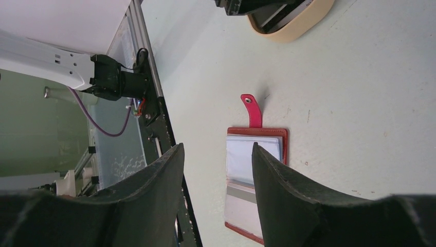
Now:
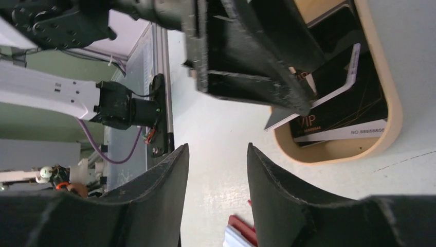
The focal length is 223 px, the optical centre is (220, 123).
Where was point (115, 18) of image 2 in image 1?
[91, 14]
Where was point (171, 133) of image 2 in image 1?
[161, 97]
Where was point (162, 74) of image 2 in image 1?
[145, 48]
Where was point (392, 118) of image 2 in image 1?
out of view
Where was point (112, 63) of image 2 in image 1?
hidden
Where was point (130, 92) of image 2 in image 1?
[120, 66]
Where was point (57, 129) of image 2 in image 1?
[33, 159]
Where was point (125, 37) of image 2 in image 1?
[101, 34]
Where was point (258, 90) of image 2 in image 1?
out of view
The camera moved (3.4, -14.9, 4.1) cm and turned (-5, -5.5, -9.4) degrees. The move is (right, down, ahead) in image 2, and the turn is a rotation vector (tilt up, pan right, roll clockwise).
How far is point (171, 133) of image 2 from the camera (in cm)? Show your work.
Match in image 1: (161, 97)
Lens distortion: small
Corrected for the turn = (161, 97) rotated by (5, 5.5, 9.4) degrees = (189, 70)
Disparity in y = 70 - 133 = -63 px
Pixels from centre = 70 - 123 = -53 px
Depth = (focal length * move down - pixels from centre * move ahead) / disparity = (223 * (-14.9) - (-53) * 4.1) / (-63) = (-3322.7 - (-217.3)) / (-63) = -3105.4 / (-63) = 49.3 cm
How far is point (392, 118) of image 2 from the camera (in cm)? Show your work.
Match in image 1: out of view, so can't triangulate
Depth ~ 15.1 cm
